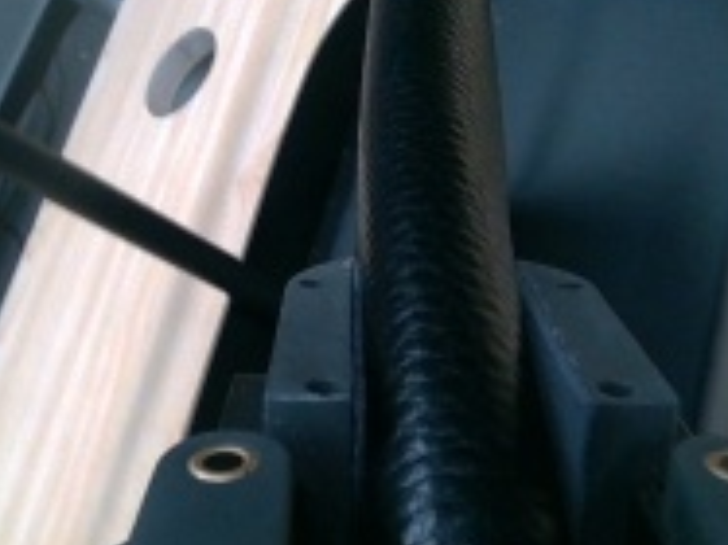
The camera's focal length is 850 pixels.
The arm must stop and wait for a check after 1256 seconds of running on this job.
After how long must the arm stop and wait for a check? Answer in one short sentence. The arm must stop after 1256 seconds of running.
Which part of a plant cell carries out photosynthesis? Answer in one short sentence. Photosynthesis takes place in the chloroplasts.
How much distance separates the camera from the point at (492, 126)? It's about 13.2cm away.
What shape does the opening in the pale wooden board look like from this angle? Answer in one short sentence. The opening looks like an oval.
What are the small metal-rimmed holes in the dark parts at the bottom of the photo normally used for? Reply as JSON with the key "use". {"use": "taking a screw, bolt or pin to fasten parts together"}
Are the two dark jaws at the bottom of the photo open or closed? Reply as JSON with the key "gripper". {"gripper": "open"}
